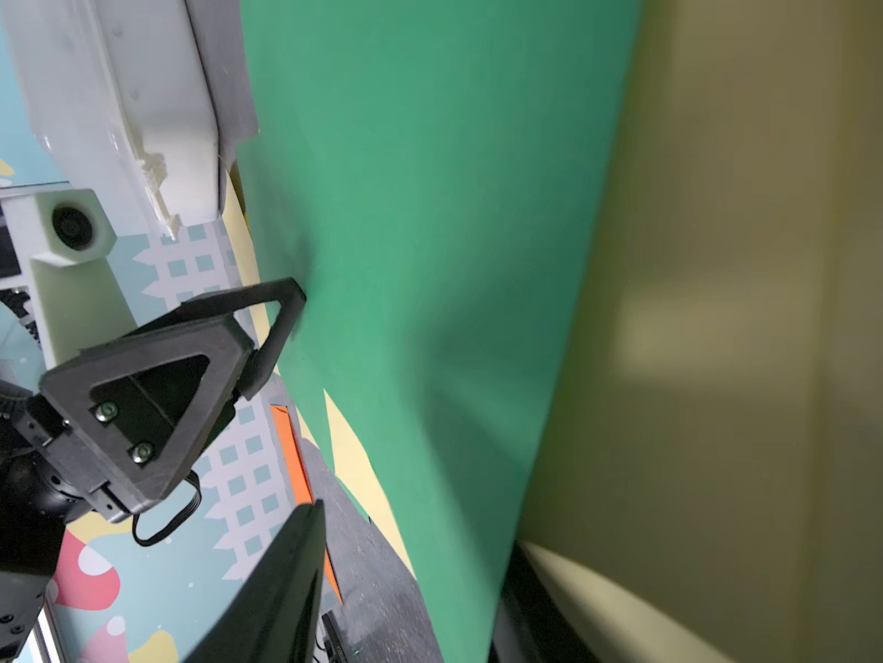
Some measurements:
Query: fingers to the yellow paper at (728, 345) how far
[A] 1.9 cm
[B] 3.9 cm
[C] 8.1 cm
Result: C
